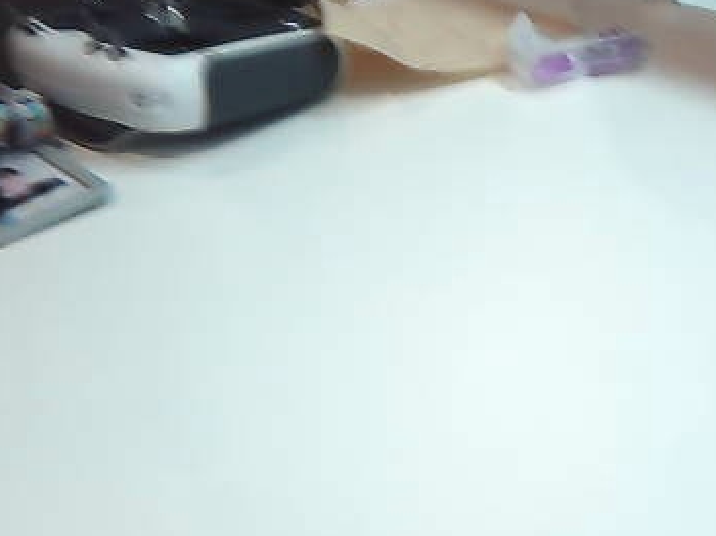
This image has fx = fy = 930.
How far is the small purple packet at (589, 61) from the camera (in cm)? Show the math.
Real size ≈ 8.3 cm
Opposite edges: (508, 47), (635, 70)
Size in the image = sqrt((635 - 508)^2 + (70 - 47)^2) = 129 px
Distance from the camera = focal length * real size / size in the image = 930 * 8.3 / 129 = 59.8 cm
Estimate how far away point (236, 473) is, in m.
0.319
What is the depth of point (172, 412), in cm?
34.9
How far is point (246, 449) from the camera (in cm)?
32.8
